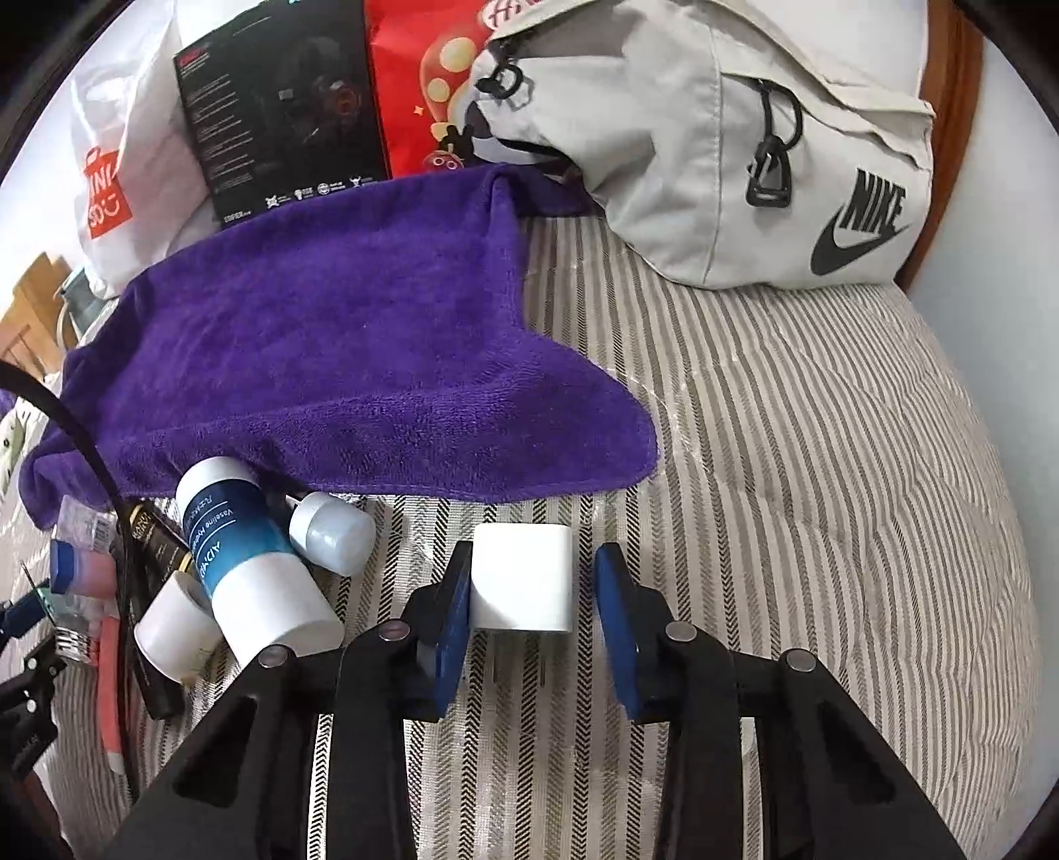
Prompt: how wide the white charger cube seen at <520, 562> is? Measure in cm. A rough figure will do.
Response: about 3 centimetres

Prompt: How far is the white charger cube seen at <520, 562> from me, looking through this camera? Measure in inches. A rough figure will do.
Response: about 4 inches

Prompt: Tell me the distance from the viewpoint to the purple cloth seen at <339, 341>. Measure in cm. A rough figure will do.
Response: about 18 centimetres

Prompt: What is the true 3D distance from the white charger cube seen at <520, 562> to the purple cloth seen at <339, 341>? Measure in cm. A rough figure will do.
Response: about 14 centimetres

